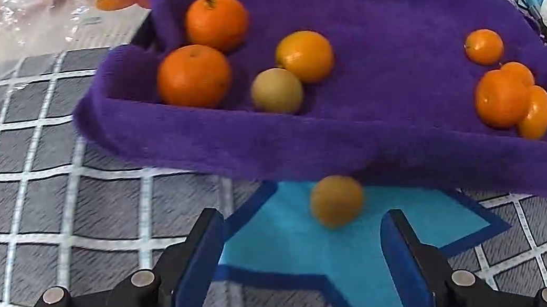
Q: If the gripper is at the image centre, which way, right or left, must it move in the image to get away from the purple towel @ [376, 20]?
A: left
Q: Say someone nudges the grey white-checked cover @ [70, 203] straight toward the middle of the picture. Would it slide right or left?
A: right
